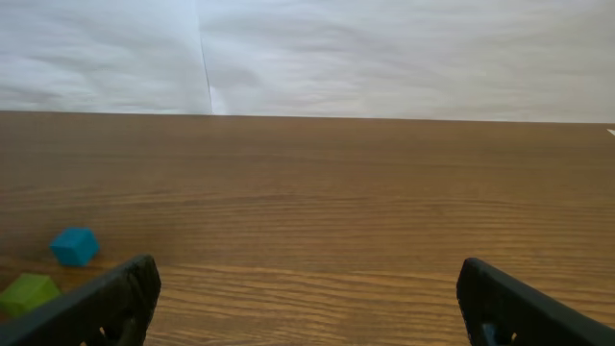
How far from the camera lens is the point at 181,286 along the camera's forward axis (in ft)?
0.975

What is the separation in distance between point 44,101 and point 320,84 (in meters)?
0.576

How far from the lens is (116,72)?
60.8 centimetres

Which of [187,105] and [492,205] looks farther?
[187,105]

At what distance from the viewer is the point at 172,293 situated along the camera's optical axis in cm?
29.1

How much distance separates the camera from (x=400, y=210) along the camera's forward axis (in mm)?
390

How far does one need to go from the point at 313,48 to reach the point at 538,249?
0.447m

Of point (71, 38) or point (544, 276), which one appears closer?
point (544, 276)

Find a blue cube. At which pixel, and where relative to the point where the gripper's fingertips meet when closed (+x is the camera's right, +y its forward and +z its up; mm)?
[75, 246], offset (-227, 207, -38)

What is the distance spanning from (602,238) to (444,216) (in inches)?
6.57

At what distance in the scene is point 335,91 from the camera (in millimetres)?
600

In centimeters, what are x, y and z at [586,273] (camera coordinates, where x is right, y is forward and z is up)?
(27.6, 30.8, -9.5)

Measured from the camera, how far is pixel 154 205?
400mm

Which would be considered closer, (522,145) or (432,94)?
(522,145)

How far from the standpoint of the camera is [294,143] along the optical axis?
54.0cm

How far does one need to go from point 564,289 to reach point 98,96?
0.798 metres

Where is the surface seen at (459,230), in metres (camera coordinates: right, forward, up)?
(0.177, 0.361, -0.062)

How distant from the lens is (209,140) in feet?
1.805
